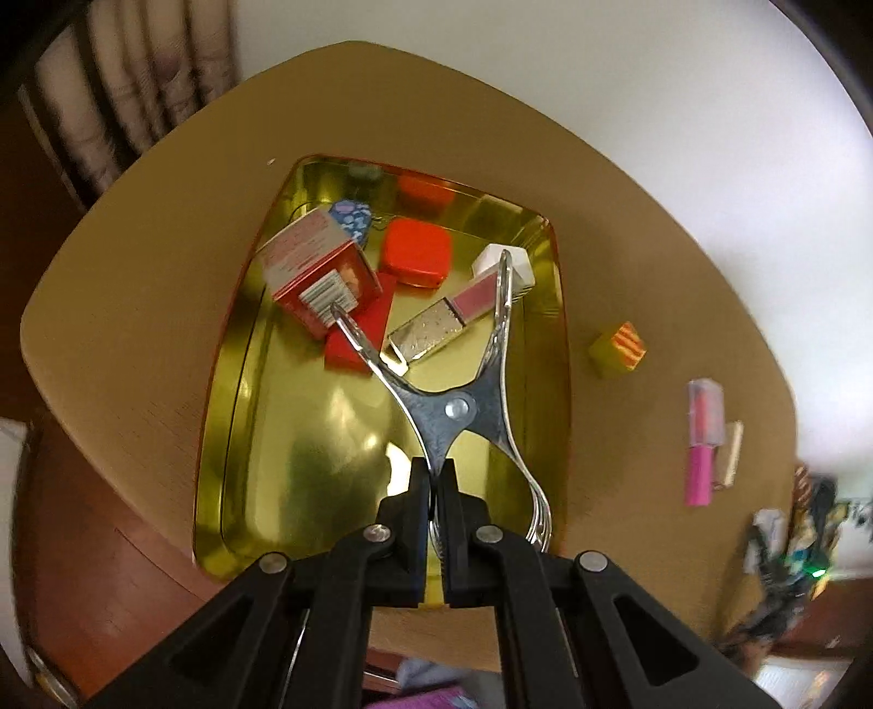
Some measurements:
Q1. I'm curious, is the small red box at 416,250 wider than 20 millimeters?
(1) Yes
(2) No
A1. 1

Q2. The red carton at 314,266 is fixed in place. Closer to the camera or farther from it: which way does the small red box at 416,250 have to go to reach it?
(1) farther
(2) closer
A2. 2

